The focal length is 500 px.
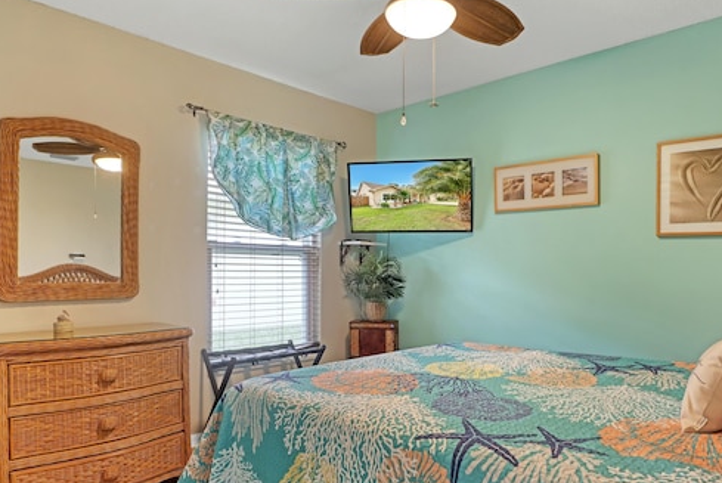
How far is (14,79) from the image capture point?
9.08 ft

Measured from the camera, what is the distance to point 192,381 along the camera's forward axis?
133 inches

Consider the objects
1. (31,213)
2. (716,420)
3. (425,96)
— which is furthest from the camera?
(425,96)

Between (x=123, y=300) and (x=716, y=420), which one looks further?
(x=123, y=300)

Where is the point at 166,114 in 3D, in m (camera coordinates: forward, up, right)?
(3.33, 0.80, -1.23)

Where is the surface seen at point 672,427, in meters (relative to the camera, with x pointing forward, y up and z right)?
(1.40, -0.55, 0.91)

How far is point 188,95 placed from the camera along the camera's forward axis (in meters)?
3.43

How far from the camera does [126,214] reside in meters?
3.09

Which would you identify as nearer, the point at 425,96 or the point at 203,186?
the point at 203,186

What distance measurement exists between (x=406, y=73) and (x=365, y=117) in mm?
939

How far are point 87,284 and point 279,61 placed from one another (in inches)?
73.3

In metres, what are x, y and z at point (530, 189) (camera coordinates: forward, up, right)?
(3.57, 0.37, 1.23)

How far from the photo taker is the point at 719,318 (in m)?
2.67

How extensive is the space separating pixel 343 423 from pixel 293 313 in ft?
8.05

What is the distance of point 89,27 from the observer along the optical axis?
118 inches

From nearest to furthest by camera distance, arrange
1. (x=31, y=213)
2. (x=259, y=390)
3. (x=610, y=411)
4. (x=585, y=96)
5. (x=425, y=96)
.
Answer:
1. (x=610, y=411)
2. (x=259, y=390)
3. (x=31, y=213)
4. (x=585, y=96)
5. (x=425, y=96)

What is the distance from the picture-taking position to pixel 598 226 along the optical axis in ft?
10.6

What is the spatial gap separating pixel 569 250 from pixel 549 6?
1.53 m

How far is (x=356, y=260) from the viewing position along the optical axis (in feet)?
14.3

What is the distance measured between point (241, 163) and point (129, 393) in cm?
167

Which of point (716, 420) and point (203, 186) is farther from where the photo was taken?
point (203, 186)

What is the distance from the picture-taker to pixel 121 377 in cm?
261

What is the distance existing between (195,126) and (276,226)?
2.85ft
